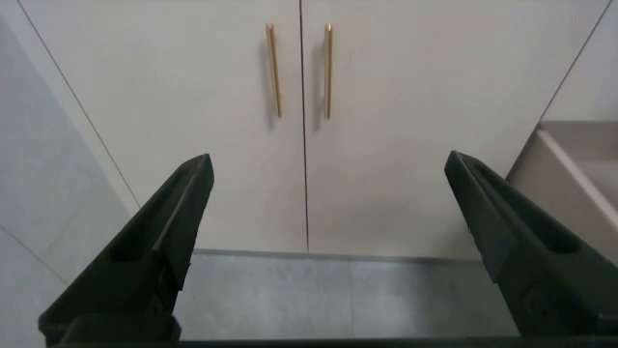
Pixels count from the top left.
[request] Using depth, how far is the point at (15, 260) from the point at (38, 169)? Give it in millimetres.
[reply] 158
[request] How much distance lies between the point at (344, 161) and the point at (353, 21), point to point? Give it in millimetres.
[reply] 279
[request] If I'm looking through this camera, how far away is the point at (520, 27)? Give it in millimetres.
[reply] 453
[request] Along the viewing direction, how far away is the point at (38, 169)? Give it in millimetres.
[reply] 557
[request] Judging by depth only, is the point at (333, 50) nearer to the viewer than the point at (68, 167)? Return a boolean.
[reply] True
